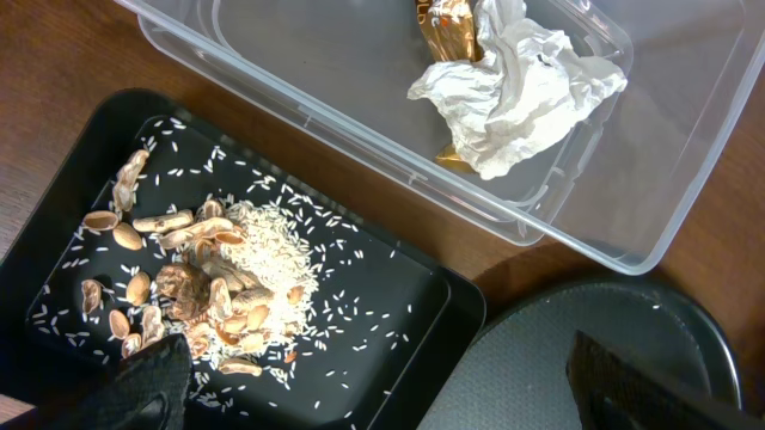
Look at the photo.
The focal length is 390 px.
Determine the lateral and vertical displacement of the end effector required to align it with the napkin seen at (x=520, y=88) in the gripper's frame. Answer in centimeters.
right by 8.7 centimeters and up by 3.7 centimeters
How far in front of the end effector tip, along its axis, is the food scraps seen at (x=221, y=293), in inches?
5.3 inches
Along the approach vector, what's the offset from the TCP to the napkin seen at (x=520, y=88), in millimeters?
184 millimeters
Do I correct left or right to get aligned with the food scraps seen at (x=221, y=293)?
left
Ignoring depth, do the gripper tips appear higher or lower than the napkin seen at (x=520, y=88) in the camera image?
lower
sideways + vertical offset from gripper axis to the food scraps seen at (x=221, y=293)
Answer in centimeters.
left by 10.6 centimeters and down by 8.5 centimeters
